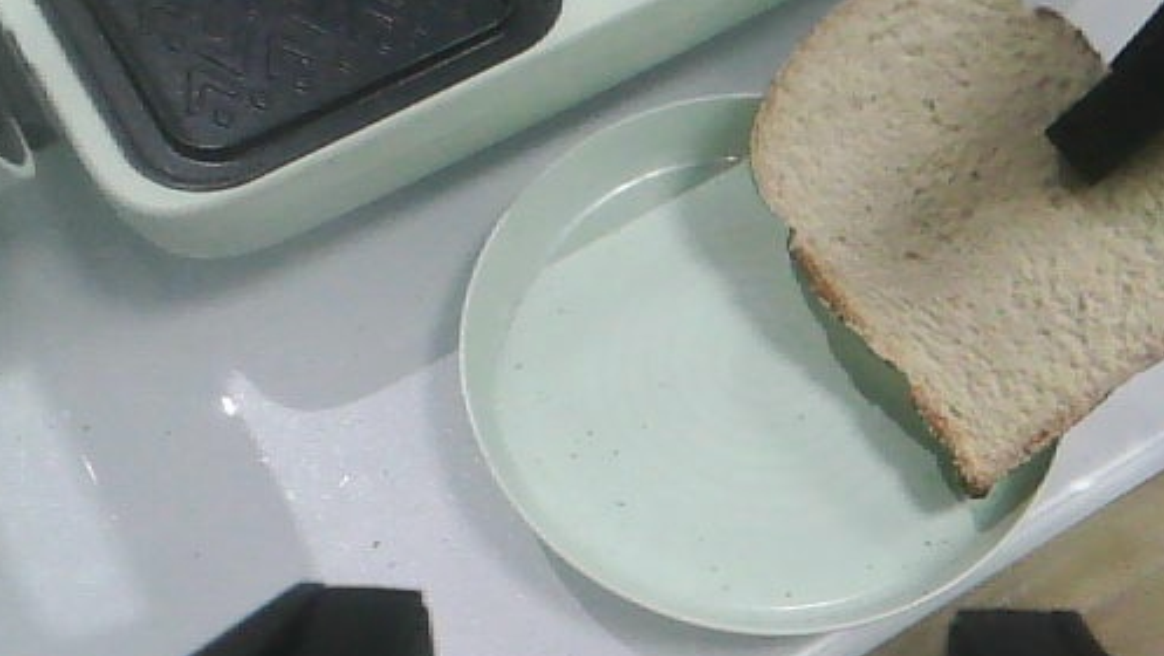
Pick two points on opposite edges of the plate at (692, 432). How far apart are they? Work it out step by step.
Actual size ≈ 17.3 cm
Edge pixels: (535, 180), (891, 612)
Apparent size = √((891 − 535)² + (612 − 180)²) = 560 px
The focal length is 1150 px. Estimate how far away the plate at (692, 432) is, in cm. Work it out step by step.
Distance from the camera = focal length × actual size / apparent size = 1150 × 17.3 / 560 = 35.5 cm
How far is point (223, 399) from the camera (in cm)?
35.4
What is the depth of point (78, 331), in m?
0.361
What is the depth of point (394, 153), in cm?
34.0
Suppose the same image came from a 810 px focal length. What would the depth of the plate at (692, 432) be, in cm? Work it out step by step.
Distance from the camera = focal length × actual size / apparent size = 810 × 17.3 / 560 = 25.0 cm
